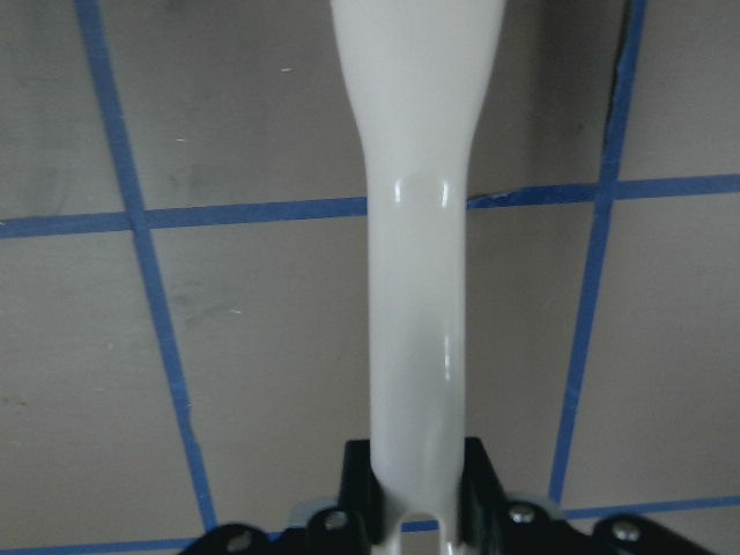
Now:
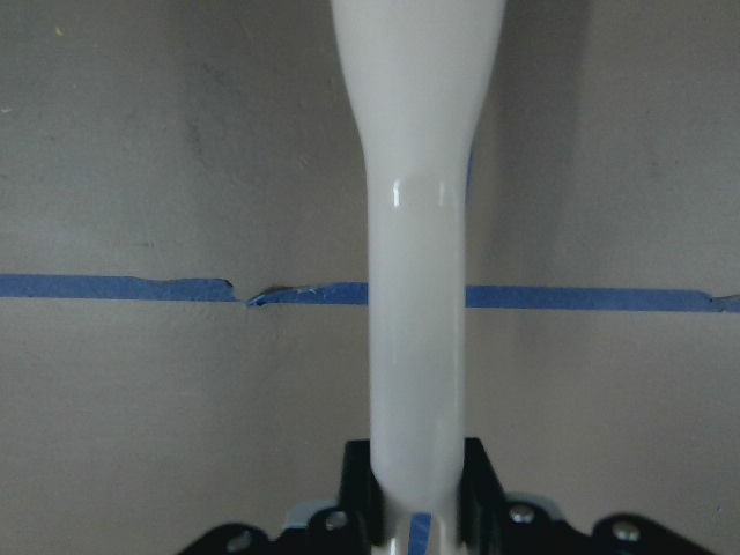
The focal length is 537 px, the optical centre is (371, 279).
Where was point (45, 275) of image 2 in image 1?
[297, 201]
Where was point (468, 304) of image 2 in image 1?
[623, 196]
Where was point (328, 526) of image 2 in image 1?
on the gripper
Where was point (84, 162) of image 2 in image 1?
[337, 106]
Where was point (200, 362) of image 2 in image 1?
hidden
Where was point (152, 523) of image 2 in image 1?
[359, 407]
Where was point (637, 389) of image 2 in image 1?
out of view
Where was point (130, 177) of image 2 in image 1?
hidden
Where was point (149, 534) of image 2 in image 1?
[356, 417]
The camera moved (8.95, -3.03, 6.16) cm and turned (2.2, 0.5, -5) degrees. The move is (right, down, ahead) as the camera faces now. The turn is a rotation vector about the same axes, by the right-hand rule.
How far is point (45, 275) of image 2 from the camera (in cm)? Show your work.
In image 1: (297, 201)
Lens distortion: small
Without the rotation = (297, 201) rotated by (-2.2, -0.5, 5) degrees = (299, 216)
Parallax in x = 299 − 45 = 254 px
Pixels from centre = 299 − 371 = -72 px
Depth = (focal length × move right − pixels from centre × move ahead) / parallax = (537 × 8.95 − (-72) × 6.16) / 254 = (4806.15 − (-443.52)) / 254 = 5249.67 / 254 = 20.7 cm
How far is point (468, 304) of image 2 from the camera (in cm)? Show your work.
In image 1: (623, 196)
Lens distortion: small
Without the rotation = (623, 196) rotated by (-2.2, -0.5, 5) degrees = (622, 239)
Parallax in x = 622 − 468 = 154 px
Pixels from centre = 622 − 371 = 251 px
Depth = (focal length × move right − pixels from centre × move ahead) / parallax = (537 × 8.95 − 251 × 6.16) / 154 = (4806.15 − 1546.16) / 154 = 3259.99 / 154 = 21.2 cm
